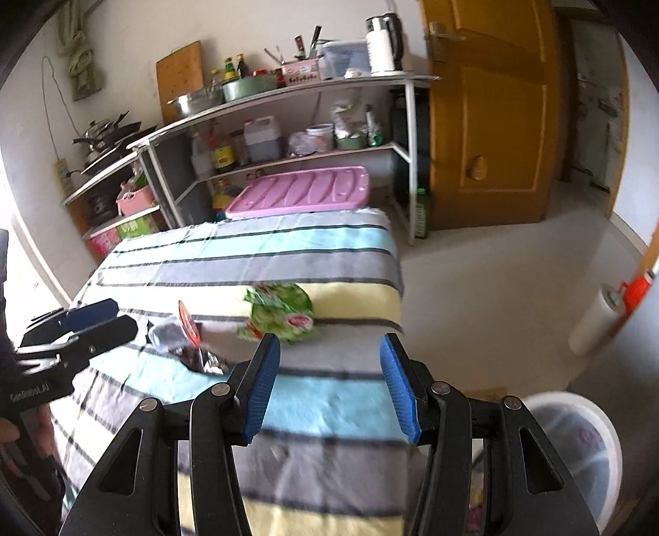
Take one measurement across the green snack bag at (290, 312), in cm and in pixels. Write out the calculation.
True size ≈ 5.0 cm
Opposite edges: (251, 310), (313, 314)
Size in the image = √((313 - 251)² + (314 - 310)²) = 62 px
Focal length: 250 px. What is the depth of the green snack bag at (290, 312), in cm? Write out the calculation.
Depth = focal length · true size / size in the image = 250 · 5.0 / 62 = 20.2 cm
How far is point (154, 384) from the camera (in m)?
0.19
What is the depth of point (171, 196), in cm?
88.1
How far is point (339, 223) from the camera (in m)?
0.34
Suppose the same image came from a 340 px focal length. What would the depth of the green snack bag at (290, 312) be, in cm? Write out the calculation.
Depth = focal length · true size / size in the image = 340 · 5.0 / 62 = 27.4 cm
